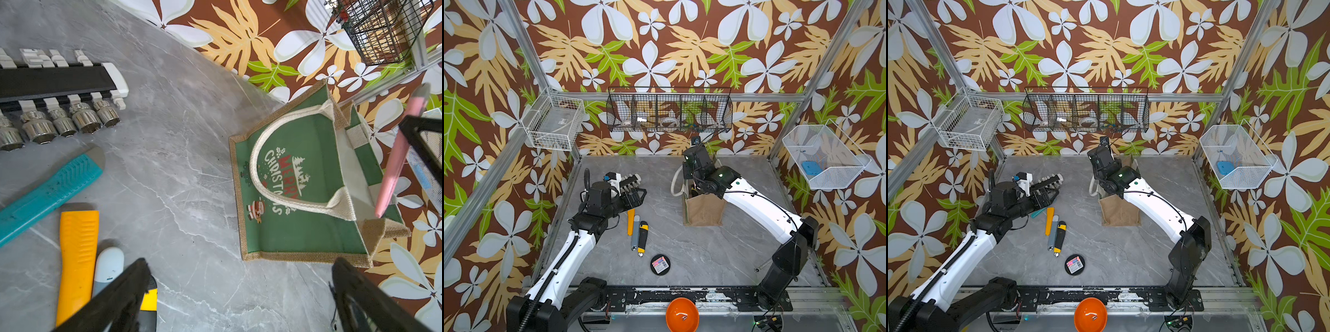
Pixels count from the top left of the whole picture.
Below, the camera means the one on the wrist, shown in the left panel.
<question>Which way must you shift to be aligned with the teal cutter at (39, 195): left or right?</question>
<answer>Easy: left.</answer>
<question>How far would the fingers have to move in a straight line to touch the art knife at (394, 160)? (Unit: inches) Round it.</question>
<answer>That's about 9 inches.</answer>
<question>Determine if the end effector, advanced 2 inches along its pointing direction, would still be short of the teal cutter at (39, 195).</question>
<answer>yes</answer>
